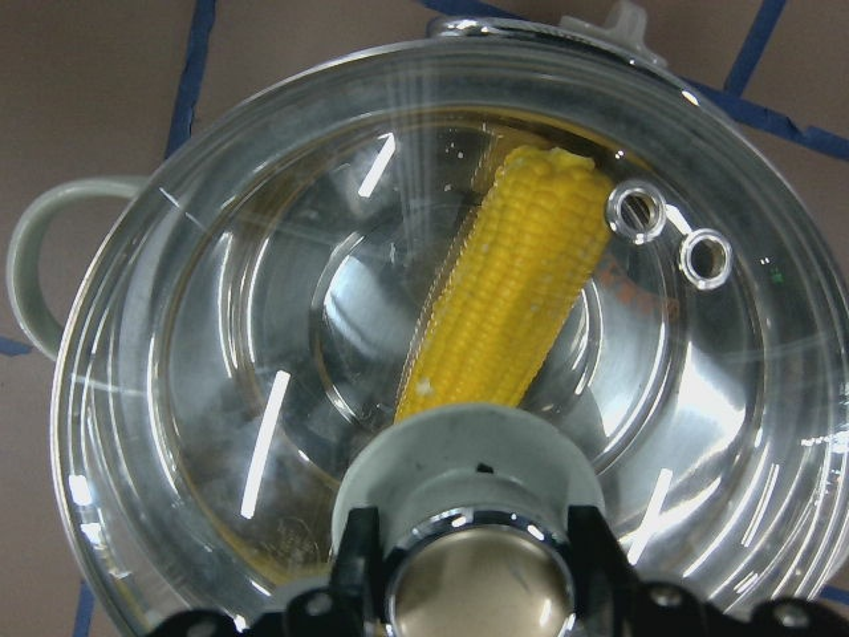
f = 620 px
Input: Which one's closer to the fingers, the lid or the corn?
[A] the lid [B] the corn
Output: B
